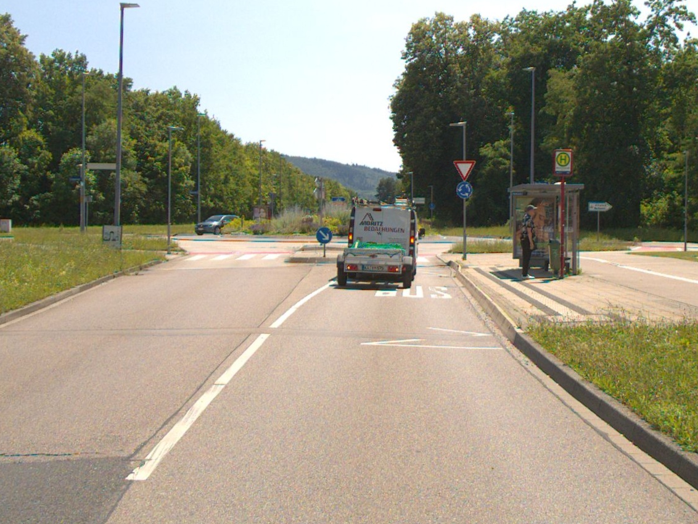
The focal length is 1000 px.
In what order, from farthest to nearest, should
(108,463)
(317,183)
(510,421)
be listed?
(317,183)
(510,421)
(108,463)

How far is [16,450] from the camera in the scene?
6.86m

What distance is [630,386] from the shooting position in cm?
816

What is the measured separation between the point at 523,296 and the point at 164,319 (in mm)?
7197

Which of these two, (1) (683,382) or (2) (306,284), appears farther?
(2) (306,284)

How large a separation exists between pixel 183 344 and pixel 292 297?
807cm

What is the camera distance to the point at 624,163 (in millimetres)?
76175

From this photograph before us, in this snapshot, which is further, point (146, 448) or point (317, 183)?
point (317, 183)

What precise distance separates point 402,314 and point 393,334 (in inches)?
134

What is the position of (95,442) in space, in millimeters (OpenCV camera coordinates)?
(-1753, 1190, 7037)

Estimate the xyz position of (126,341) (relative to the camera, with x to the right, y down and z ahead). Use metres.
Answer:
(-2.88, 0.98, 13.14)

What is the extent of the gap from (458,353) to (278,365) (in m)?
2.49

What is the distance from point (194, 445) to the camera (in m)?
6.89

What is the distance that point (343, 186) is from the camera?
79781 millimetres

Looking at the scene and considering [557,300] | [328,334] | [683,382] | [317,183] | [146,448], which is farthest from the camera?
[317,183]

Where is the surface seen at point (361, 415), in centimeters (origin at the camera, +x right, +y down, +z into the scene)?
(10, 117, 805)

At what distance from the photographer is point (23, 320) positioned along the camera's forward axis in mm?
16818

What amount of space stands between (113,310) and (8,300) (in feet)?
6.48

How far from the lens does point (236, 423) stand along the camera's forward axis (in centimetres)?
775

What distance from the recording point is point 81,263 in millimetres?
28011

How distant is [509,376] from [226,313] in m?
7.77

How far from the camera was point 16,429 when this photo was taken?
7.57 meters

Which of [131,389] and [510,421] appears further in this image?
[131,389]
